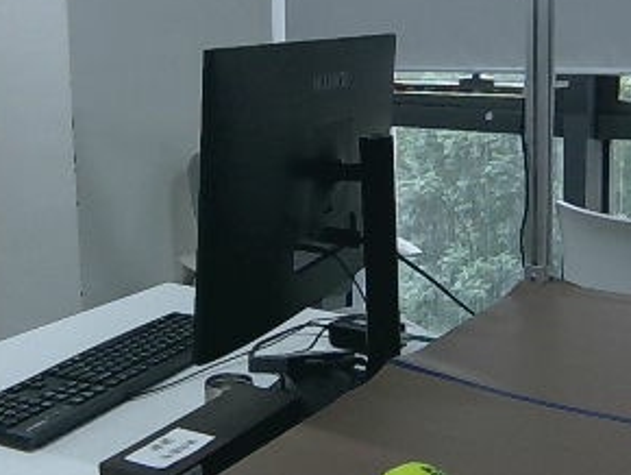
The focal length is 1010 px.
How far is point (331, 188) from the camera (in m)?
1.25
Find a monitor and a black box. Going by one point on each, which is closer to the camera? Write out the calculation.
Monitor: pixel (294, 212), depth ≈ 115.6 cm
Black box: pixel (164, 467), depth ≈ 94.5 cm
Compare the depths: 94.5 < 115.6
Closer to the camera: black box
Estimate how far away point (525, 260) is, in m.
1.40
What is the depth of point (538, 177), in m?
1.37
